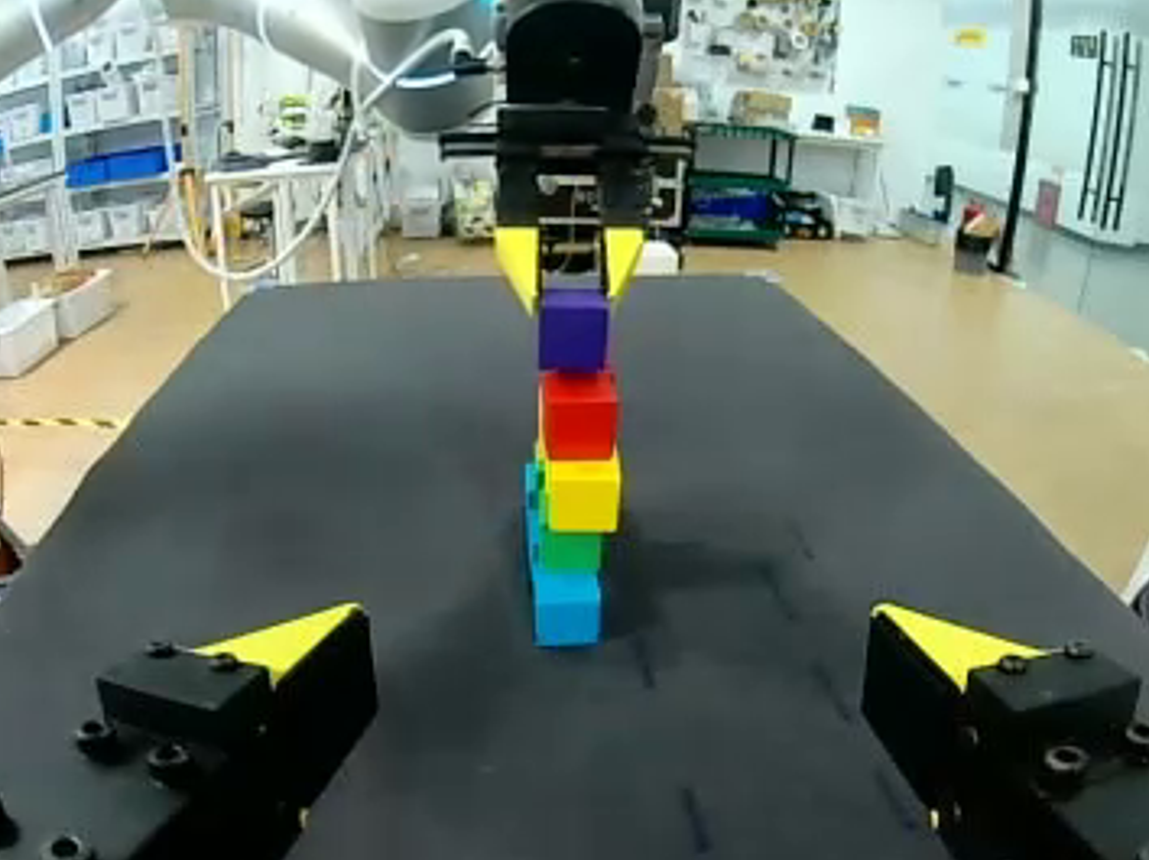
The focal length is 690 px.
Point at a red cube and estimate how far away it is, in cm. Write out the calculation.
Location: (576, 397)
Endpoints: (578, 376), (582, 460)
Span in pixels = sqrt((582 - 578)^2 + (460 - 376)^2) = 84 px
Physical span ≈ 3.7 cm
Depth = focal length * physical span / span in pixels = 690 * 3.7 / 84 = 30.4 cm
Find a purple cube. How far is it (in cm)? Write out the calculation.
Location: (569, 316)
Endpoints: (574, 290), (574, 371)
Span in pixels = 371 - 290 = 81 px
Physical span ≈ 3.6 cm
Depth = focal length * physical span / span in pixels = 690 * 3.6 / 81 = 30.7 cm
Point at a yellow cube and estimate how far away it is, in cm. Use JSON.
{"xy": [582, 488], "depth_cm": 29.4}
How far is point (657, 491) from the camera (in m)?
0.444
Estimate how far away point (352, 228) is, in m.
2.870
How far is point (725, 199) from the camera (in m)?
4.209
